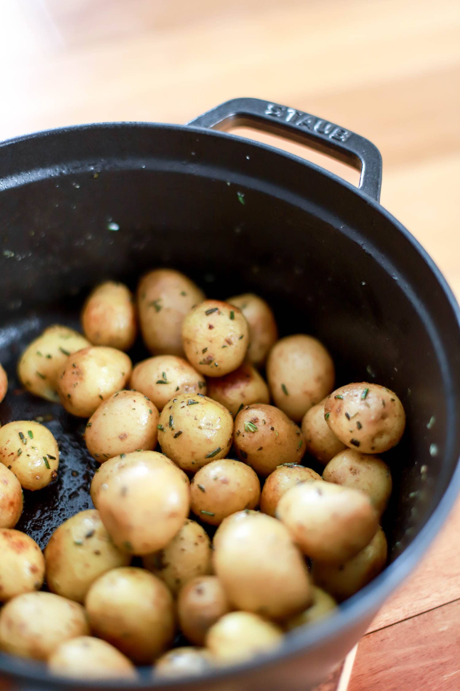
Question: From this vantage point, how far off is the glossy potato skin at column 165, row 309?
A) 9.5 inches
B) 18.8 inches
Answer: B)

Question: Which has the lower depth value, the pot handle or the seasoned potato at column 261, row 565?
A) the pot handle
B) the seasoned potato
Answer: B)

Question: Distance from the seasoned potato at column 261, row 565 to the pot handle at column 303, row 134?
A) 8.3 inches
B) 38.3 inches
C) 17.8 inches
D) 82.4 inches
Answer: A)

